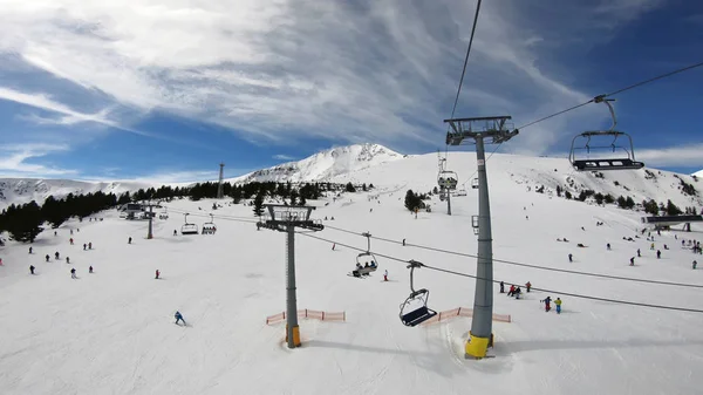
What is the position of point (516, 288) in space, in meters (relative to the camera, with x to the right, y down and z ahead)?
(11.91, 6.61, 25.17)

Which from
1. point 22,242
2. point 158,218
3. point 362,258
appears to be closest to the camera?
point 362,258

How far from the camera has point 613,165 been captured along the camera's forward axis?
34.0 ft

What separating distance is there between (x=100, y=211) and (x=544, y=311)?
289ft

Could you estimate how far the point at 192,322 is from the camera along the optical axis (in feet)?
66.3

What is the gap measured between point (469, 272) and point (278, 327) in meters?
19.4

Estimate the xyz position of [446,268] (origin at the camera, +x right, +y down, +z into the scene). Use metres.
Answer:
(9.01, 6.74, 32.81)

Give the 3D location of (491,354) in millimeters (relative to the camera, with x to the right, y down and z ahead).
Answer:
(6596, 7397, 16391)

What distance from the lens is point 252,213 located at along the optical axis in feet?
225

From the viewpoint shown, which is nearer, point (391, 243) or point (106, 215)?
point (391, 243)

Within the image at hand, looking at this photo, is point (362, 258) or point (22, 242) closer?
point (362, 258)

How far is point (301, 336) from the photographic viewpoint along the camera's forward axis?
18734mm

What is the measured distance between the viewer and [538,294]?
24.7 metres

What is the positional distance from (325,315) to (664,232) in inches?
2581

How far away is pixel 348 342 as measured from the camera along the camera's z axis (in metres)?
17.8

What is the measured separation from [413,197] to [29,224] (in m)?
59.7

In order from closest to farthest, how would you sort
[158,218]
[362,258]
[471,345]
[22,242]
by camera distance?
[471,345] → [362,258] → [22,242] → [158,218]

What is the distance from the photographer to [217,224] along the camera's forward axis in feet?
185

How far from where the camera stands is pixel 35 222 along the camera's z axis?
44.7m

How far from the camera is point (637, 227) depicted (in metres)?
57.0

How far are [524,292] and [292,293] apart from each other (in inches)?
683

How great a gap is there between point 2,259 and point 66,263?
23.6 ft

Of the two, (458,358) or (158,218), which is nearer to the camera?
(458,358)
